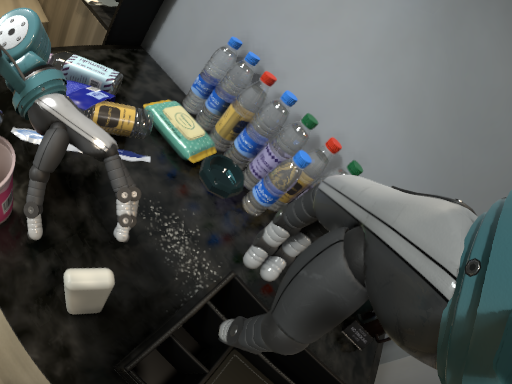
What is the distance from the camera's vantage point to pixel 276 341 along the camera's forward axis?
9.1cm

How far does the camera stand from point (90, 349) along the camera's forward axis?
0.246 m

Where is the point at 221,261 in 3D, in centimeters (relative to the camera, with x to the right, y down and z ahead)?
(-6.3, 12.6, 46.5)

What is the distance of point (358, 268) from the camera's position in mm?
76

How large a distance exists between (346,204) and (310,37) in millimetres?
549

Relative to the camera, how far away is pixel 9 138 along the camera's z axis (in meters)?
0.309

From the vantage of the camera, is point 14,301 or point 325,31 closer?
point 14,301

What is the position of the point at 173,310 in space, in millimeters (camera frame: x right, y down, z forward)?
(-124, 178, 355)

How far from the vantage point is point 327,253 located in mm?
82

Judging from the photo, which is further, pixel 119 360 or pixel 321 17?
pixel 321 17

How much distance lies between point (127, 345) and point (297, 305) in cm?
31.7

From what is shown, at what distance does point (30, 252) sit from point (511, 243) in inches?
16.91

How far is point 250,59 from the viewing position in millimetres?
543

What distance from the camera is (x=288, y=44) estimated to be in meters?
0.541

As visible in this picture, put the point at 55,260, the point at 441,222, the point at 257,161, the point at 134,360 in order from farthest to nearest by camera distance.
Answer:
the point at 257,161 > the point at 55,260 > the point at 134,360 > the point at 441,222

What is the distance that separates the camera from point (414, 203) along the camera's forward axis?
67 millimetres

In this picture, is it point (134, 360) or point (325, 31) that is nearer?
point (134, 360)

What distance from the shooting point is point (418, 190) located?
51.3 cm

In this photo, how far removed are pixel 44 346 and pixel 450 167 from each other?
76.3cm

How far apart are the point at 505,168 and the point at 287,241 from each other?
0.563 meters

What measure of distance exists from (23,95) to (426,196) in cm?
31.0

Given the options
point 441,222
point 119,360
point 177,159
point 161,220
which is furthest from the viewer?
point 177,159

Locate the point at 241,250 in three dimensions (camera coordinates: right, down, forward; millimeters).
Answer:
(-29, 115, 510)
